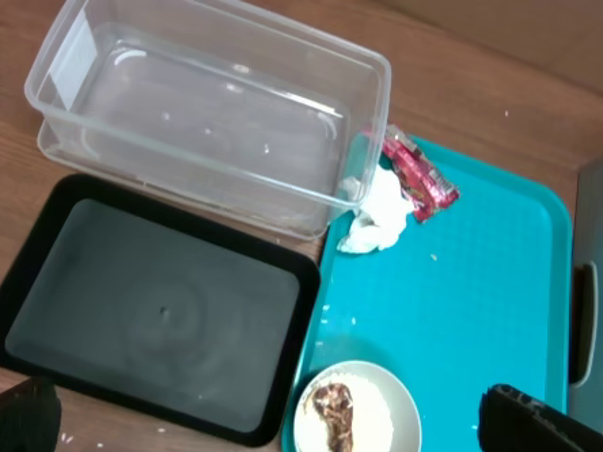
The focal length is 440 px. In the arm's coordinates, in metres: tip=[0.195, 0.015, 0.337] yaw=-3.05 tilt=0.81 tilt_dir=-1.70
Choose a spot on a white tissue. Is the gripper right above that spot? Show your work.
White tissue: at (376, 228)
Where the gripper would land: (186, 395)
Offset right in the picture ≈ 0.189 m
Offset up in the picture ≈ 0.172 m
Picture right, in the arm's axes = (cos(yaw), sin(yaw)) = (cos(-3.05), sin(-3.05)) = (-0.996, -0.091)
Picture up, in the arm's axes = (-sin(yaw), cos(yaw)) = (0.091, -0.996)
Move = offset right × picture right + offset up × picture up = 0.189 × (-0.996, -0.091) + 0.172 × (0.091, -0.996) = (-0.173, -0.189) m
New position = tip + move = (0.195, 0.015) + (-0.173, -0.189) = (0.022, -0.174) m
Length of the move = √((-0.173)² + (-0.189)²) = 0.256 m
Lined up (within 0.02 m)? 0.256 ≥ 0.02, so no
